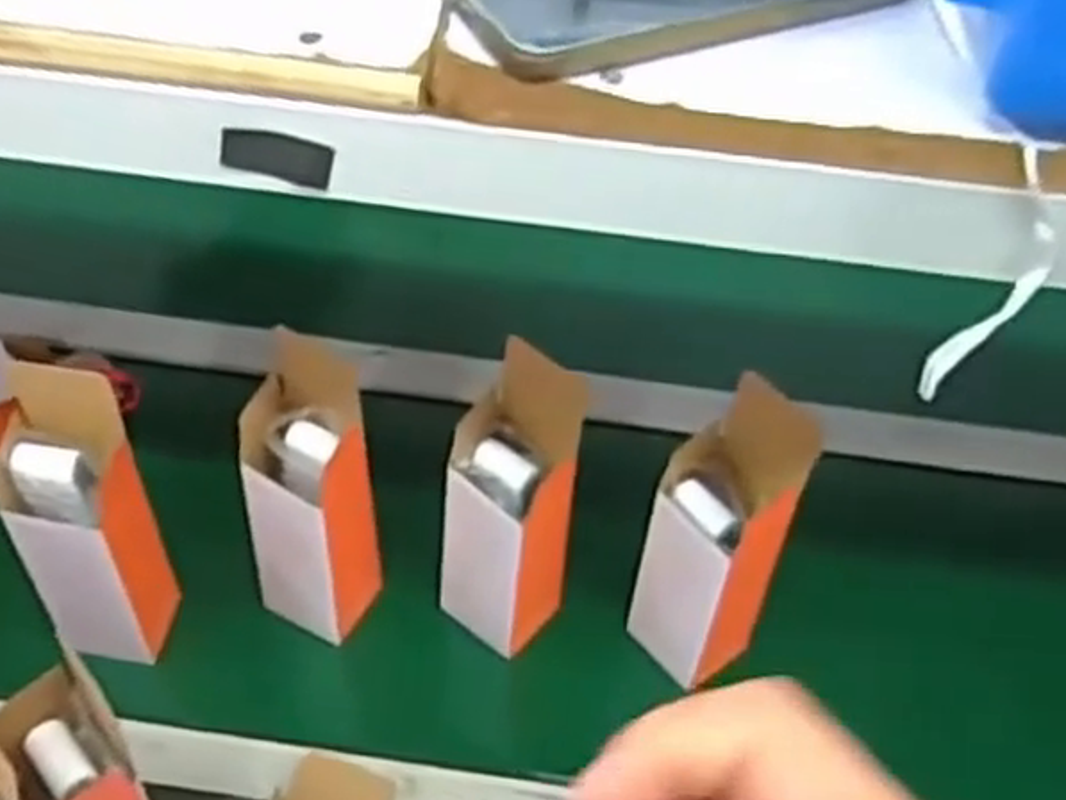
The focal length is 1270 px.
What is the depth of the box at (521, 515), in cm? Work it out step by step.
Endpoints: (529, 342), (489, 648)
Real size ~ 19.8 cm
Size in the image = sqrt((529 - 489)**2 + (648 - 342)**2) = 309 px
Distance from the camera = focal length * real size / size in the image = 1270 * 19.8 / 309 = 81.4 cm
